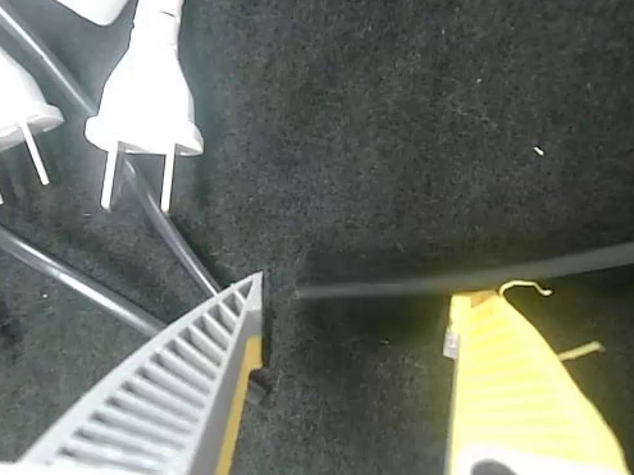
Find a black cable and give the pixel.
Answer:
(543, 263)

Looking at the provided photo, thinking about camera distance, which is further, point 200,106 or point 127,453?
point 200,106

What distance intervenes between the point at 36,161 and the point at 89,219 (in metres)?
0.02

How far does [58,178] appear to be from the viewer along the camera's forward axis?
0.474ft

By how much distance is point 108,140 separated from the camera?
128mm

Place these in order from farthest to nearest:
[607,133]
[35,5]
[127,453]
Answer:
[35,5] → [607,133] → [127,453]

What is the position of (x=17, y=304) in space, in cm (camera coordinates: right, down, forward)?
(-7.6, 1.7, 15.1)

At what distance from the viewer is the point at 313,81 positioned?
13.1 centimetres

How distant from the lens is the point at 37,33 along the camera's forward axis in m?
0.14

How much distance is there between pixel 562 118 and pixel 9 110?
4.81 inches

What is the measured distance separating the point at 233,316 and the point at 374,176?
4.5cm

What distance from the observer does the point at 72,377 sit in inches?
5.82

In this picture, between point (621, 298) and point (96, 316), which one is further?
point (96, 316)

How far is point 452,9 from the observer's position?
0.12m

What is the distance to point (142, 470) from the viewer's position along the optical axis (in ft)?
0.25

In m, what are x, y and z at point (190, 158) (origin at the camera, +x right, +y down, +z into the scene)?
(-0.030, -0.019, 0.137)

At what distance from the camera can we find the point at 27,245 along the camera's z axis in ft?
0.46
